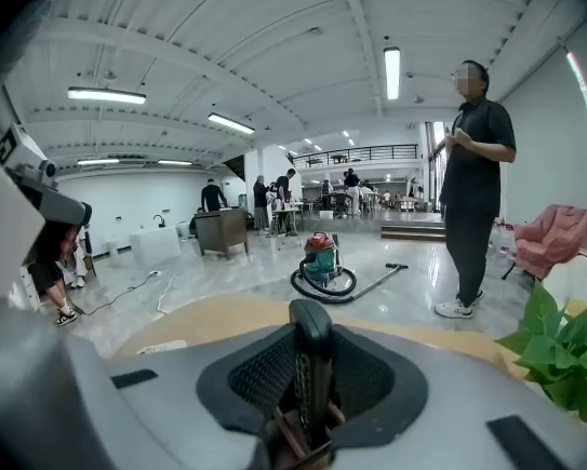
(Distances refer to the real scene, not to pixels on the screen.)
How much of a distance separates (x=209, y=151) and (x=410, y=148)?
6.81 meters

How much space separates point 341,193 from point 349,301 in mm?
3325

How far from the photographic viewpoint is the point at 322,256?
1466 mm

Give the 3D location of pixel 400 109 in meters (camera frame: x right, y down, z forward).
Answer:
(2.213, -2.770, 2.613)

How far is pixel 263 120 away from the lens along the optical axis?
3541mm

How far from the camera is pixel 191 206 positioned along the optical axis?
18.389 ft

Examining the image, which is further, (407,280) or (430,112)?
(430,112)

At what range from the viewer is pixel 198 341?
0.33 metres

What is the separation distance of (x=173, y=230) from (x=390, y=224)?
4.61 meters

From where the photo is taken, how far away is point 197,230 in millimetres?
2699

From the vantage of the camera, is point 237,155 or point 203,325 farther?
point 237,155

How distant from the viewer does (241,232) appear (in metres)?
2.64

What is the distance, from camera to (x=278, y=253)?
258.5 centimetres

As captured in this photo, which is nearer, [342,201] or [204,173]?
[342,201]

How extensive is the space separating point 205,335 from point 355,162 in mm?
6158

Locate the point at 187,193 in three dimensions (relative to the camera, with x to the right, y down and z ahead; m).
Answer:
(-3.850, -1.503, 5.442)

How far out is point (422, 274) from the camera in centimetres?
135.9
